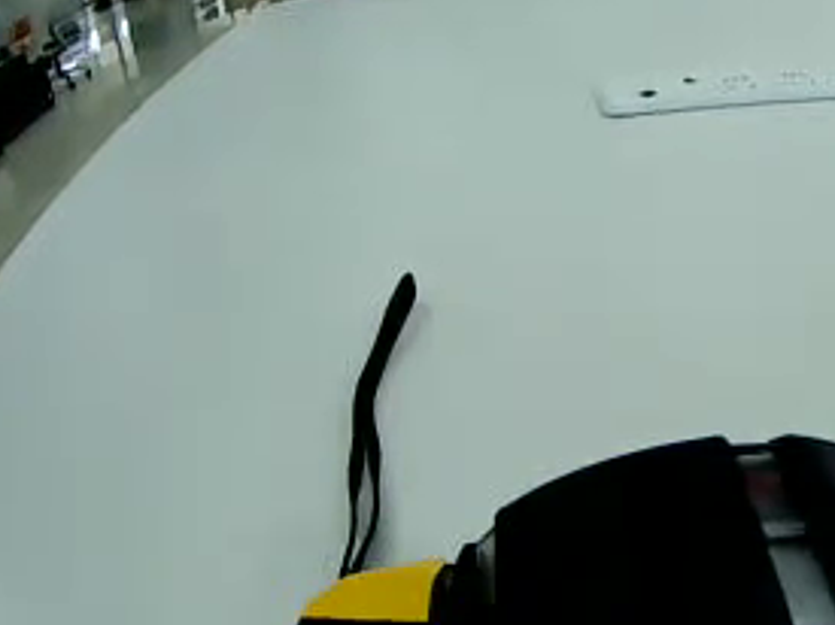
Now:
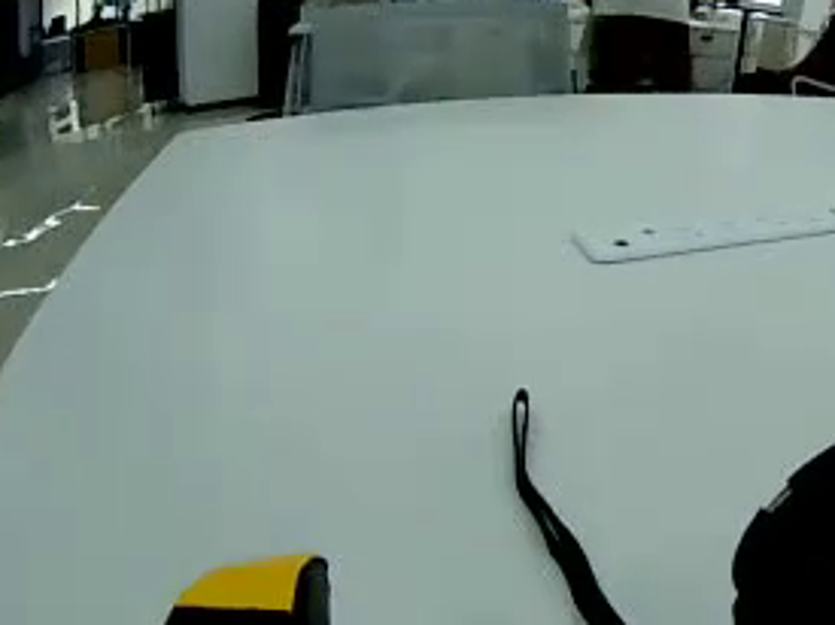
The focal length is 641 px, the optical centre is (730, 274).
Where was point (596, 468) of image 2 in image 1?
[460, 379]
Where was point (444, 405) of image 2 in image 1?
[343, 283]
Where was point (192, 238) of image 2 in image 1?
[214, 111]
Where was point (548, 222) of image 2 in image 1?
[572, 73]
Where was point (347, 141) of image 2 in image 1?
[411, 1]
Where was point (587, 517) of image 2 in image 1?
[417, 443]
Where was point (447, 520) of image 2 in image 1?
[279, 423]
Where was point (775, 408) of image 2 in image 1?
[739, 319]
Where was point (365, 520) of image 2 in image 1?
[212, 412]
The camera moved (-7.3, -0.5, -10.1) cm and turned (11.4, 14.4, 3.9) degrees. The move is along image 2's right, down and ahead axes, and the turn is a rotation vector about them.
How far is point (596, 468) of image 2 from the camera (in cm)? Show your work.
Same point in image 1: (460, 379)
Lens distortion: too large to triangulate
Depth ~ 25.8 cm
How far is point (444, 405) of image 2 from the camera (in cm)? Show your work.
Same point in image 1: (343, 283)
Lens distortion: too large to triangulate
Depth ~ 27.7 cm
